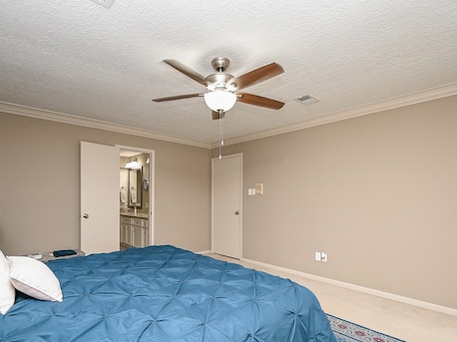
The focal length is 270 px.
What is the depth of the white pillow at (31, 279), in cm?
140.5
